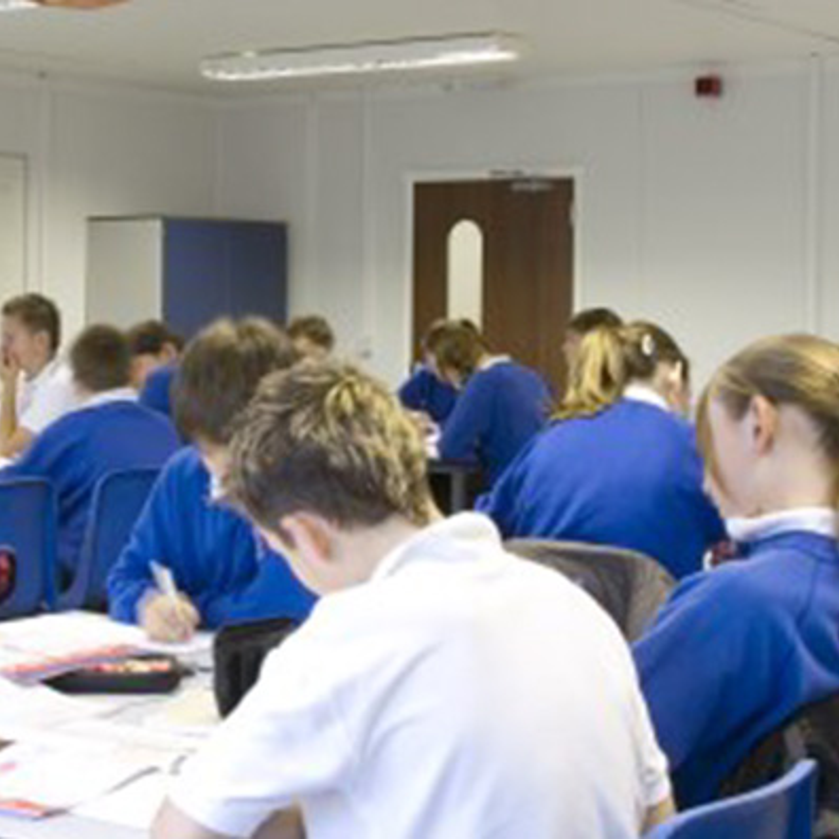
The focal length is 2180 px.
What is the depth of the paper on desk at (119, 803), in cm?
225.8
